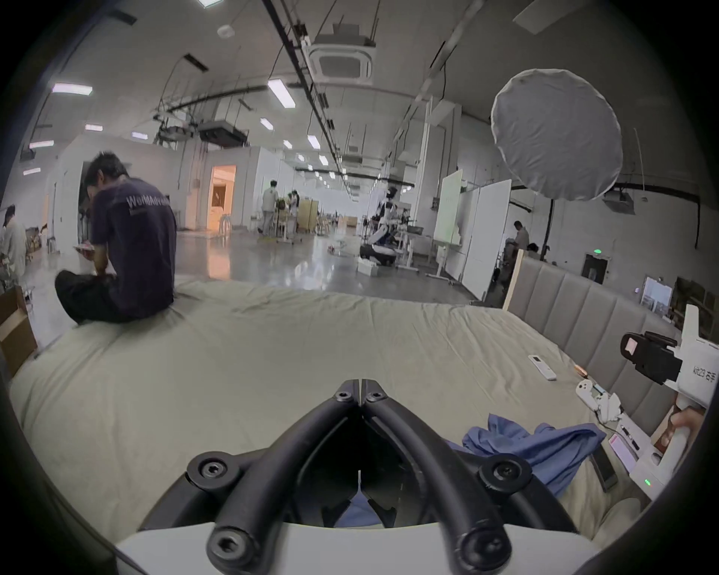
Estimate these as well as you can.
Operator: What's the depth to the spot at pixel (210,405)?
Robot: Roughly 248 millimeters.
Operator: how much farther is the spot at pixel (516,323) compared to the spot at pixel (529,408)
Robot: Roughly 395 millimeters.
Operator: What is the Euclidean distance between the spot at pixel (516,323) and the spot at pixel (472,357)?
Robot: Roughly 439 millimeters.
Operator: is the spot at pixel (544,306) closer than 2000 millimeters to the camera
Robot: Yes.
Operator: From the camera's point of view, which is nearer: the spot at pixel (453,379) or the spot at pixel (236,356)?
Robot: The spot at pixel (236,356).
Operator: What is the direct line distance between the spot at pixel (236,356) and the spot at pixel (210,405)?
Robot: Roughly 122 millimeters.
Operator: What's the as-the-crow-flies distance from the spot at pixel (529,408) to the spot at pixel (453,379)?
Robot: Roughly 227 millimeters.
